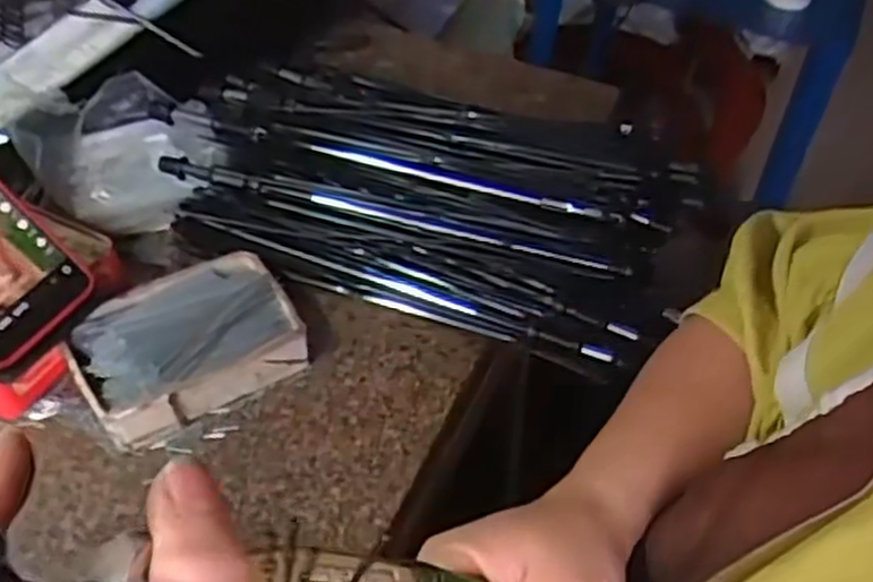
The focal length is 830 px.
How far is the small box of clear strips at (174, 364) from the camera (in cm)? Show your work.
Edge pixels: (86, 402), (286, 293)
Physical size ≈ 13.9 cm
Size in the image = √((286 − 86)² + (402 − 293)²) = 228 px
Depth = focal length × physical size / size in the image = 830 × 13.9 / 228 = 50.6 cm
